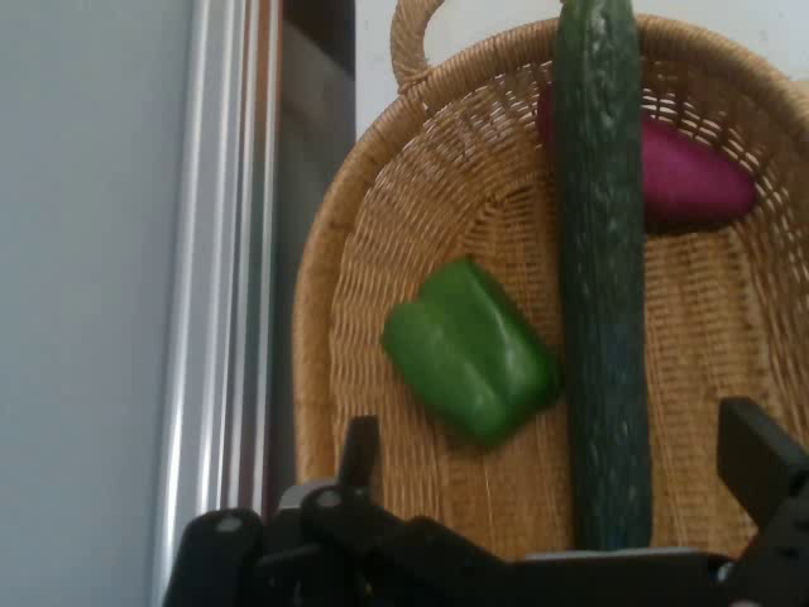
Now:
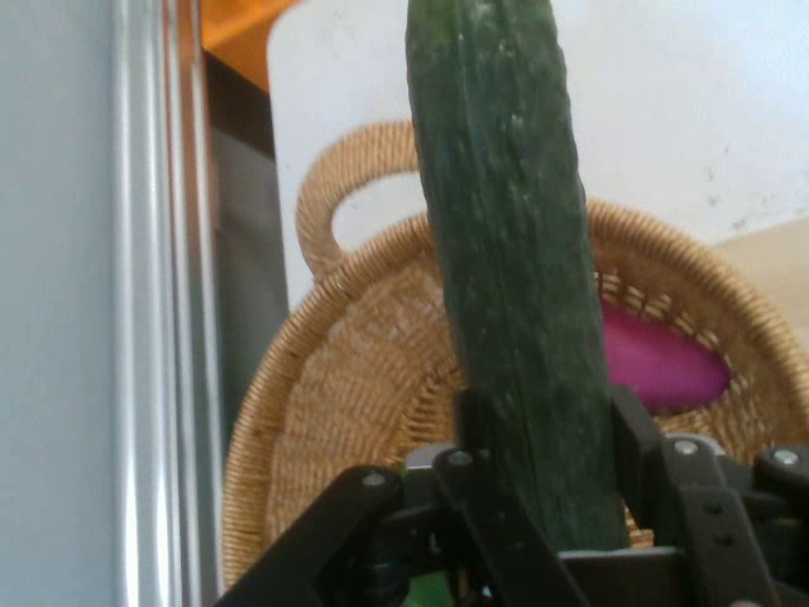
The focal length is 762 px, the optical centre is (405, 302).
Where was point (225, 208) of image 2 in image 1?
[283, 90]
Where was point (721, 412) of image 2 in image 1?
[754, 228]
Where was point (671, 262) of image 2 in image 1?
[728, 77]
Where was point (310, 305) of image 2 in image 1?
[393, 113]
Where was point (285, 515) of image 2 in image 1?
[347, 305]
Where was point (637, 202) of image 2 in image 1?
hidden
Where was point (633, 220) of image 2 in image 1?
[699, 37]
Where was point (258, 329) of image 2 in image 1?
[303, 209]
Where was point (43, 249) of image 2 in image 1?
[127, 85]
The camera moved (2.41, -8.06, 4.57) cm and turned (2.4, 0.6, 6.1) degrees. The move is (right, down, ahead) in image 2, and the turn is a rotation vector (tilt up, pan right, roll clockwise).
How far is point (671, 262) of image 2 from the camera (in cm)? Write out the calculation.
Same point in image 1: (728, 77)
Lens distortion: small
With the camera's turn undone = (728, 77) rotated by (-2.4, -0.6, -6.1) degrees = (691, 80)
Parallax in y = 80 - 262 = -182 px
Pixels from centre = 80 - 302 = -222 px
Depth = (focal length * move down - pixels from centre * move ahead) / parallax = (762 * (-8.06) - (-222) * 4.57) / (-182) = (-6141.72 - (-1014.54)) / (-182) = -5127.18 / (-182) = 28.2 cm
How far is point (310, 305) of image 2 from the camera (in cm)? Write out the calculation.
Same point in image 1: (393, 113)
Lens distortion: small
With the camera's turn undone = (393, 113) rotated by (-2.4, -0.6, -6.1) degrees = (367, 149)
Parallax in y = 149 - 305 = -156 px
Pixels from centre = 149 - 302 = -153 px
Depth = (focal length * move down - pixels from centre * move ahead) / parallax = (762 * (-8.06) - (-153) * 4.57) / (-156) = (-6141.72 - (-699.21)) / (-156) = -5442.51 / (-156) = 34.9 cm
